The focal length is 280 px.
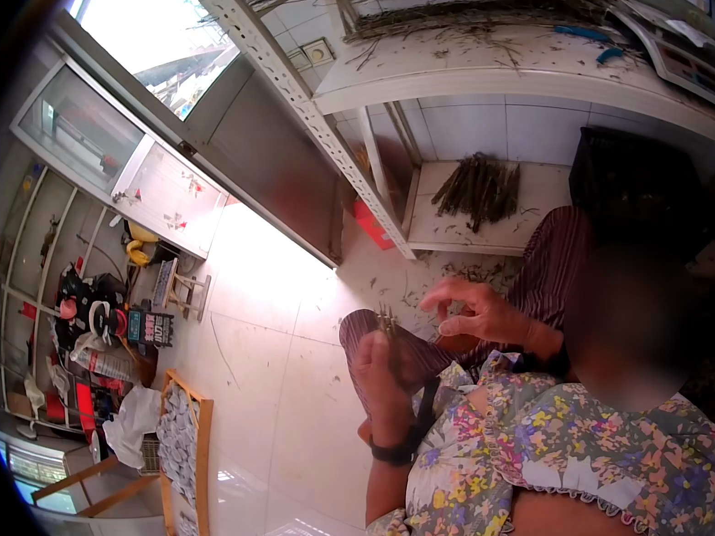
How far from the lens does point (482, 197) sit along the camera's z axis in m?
0.928

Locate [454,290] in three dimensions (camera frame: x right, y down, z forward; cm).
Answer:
(11.6, 2.7, 32.5)

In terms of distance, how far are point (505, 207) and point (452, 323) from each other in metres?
0.772

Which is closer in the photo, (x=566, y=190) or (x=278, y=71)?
(x=278, y=71)

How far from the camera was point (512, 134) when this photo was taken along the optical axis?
87.3cm

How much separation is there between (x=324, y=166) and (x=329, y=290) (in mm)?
629

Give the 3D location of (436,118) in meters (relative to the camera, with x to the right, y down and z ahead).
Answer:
(0.278, -0.566, 0.916)

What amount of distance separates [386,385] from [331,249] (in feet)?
3.299

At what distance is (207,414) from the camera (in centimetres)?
138.3

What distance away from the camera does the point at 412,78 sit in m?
0.388

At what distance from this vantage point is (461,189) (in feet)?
3.307

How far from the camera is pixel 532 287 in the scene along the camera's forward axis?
0.477 m

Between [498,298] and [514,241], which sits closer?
[498,298]

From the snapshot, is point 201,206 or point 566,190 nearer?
point 566,190

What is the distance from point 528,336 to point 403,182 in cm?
102.1

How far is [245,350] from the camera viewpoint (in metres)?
1.456

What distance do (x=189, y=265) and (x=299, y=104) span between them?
6.809ft

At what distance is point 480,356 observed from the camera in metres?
0.456

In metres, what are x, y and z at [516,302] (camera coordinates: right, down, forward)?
(0.319, 0.069, 0.501)

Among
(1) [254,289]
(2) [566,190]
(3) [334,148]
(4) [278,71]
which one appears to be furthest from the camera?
(1) [254,289]

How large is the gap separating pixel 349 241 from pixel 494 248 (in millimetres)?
719

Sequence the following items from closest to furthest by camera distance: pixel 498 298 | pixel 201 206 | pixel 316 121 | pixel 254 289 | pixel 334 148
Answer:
1. pixel 498 298
2. pixel 316 121
3. pixel 334 148
4. pixel 254 289
5. pixel 201 206

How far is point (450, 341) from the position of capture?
1.953 ft
